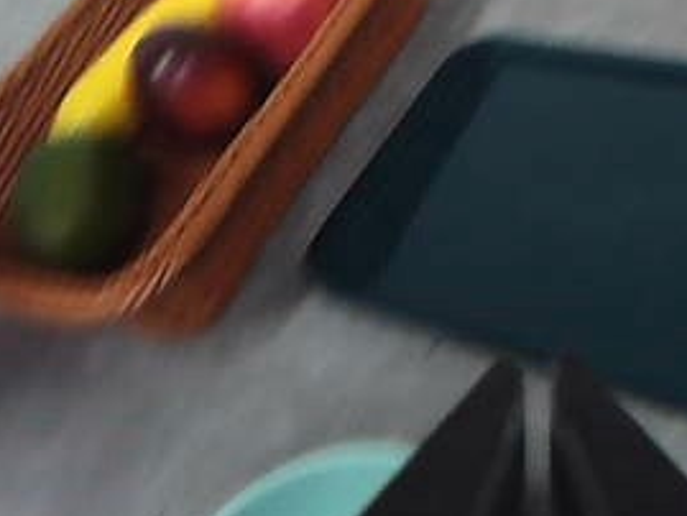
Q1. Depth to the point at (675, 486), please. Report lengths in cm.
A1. Along the camera's viewing axis, the point at (675, 486) is 9.2 centimeters out.

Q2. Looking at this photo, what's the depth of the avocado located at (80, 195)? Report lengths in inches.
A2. The range from the camera to the avocado located at (80, 195) is 21.1 inches.

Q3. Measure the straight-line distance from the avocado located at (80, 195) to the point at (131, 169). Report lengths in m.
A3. The distance of the avocado located at (80, 195) from the point at (131, 169) is about 0.031 meters.

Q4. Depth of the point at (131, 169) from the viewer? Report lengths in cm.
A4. The point at (131, 169) appears at a camera distance of 55.9 centimeters.

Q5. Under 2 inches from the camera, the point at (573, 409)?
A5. no

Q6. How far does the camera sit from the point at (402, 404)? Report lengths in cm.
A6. In this image, the depth of the point at (402, 404) is roughly 45.2 centimeters.

